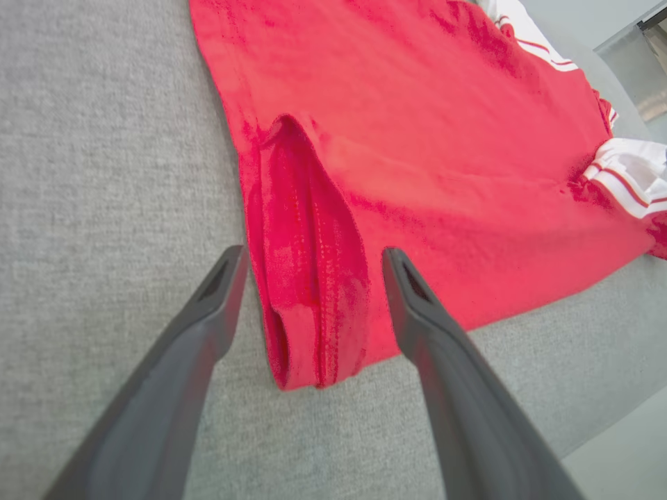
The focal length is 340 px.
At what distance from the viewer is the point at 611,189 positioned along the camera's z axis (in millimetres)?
276

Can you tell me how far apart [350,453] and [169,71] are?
0.18 m

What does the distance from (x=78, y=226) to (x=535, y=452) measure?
13.3 cm

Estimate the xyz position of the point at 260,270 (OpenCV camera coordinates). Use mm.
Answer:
(-28, 8, 130)

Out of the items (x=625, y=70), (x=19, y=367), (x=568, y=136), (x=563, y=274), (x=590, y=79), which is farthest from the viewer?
(x=625, y=70)

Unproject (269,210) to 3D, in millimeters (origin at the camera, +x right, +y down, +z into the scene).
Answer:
(-26, -16, 135)

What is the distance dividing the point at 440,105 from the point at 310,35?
3.73 inches

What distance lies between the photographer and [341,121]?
0.17 meters

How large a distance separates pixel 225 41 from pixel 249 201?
80mm

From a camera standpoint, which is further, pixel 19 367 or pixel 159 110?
pixel 159 110

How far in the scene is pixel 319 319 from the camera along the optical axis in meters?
0.13

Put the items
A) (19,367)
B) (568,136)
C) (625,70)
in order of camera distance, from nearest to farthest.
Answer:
(19,367) → (568,136) → (625,70)

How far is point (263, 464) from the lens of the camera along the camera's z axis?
4.82 inches

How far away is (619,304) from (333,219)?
281 millimetres

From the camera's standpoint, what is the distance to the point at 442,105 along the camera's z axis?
221 mm

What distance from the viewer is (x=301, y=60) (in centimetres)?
16.9

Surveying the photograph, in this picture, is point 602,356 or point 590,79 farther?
point 590,79

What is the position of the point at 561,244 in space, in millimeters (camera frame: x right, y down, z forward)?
(156, -4, 243)

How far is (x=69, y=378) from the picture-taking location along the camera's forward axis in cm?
9.6

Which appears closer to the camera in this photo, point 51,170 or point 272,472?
point 51,170

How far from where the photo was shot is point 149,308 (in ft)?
0.36

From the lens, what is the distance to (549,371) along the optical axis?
8.69 inches
